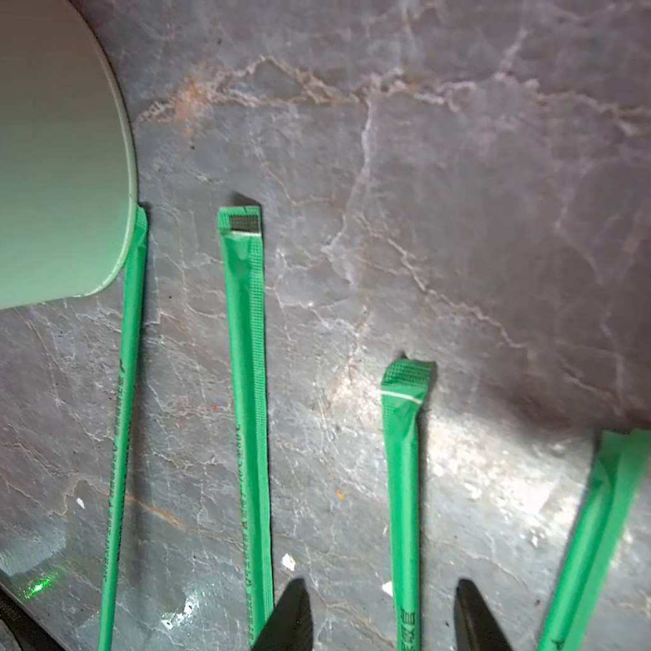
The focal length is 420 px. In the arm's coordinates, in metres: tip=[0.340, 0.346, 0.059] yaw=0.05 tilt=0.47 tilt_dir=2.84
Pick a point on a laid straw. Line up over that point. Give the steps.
Laid straw: pixel (401, 495)
Going straight down, the gripper lands at: (449, 497)
Offset right in the picture ≈ -0.014 m
Offset up in the picture ≈ 0.001 m
Picture right, in the arm's axes = (cos(yaw), sin(yaw)) = (cos(0.05), sin(0.05)) = (0.999, 0.050)
Picture up, in the arm's axes = (-sin(yaw), cos(yaw)) = (-0.050, 0.999)
Move = offset right × picture right + offset up × picture up = -0.014 × (0.999, 0.050) + 0.001 × (-0.050, 0.999) = (-0.014, 0.000) m
Goal = tip + move = (0.340, 0.346) + (-0.014, 0.000) = (0.326, 0.346) m
Distance to move = √((-0.014)² + 0.000²) = 0.014 m
Already lined up (within 0.02 m)? 0.014 < 0.02, so yes
